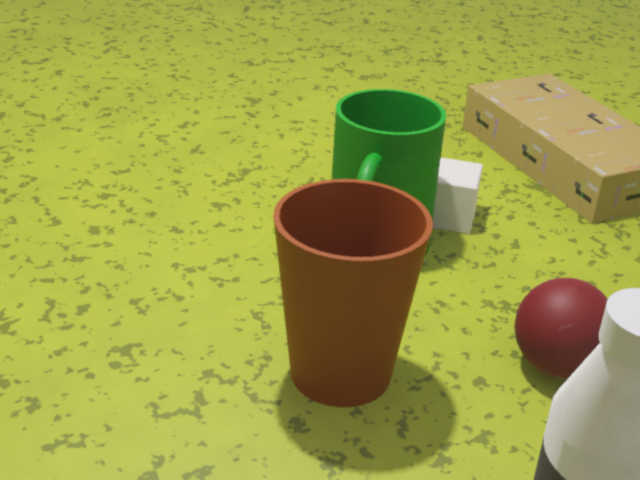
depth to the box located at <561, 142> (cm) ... 70.4
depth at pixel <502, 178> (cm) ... 73.5
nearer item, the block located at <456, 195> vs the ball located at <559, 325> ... ball
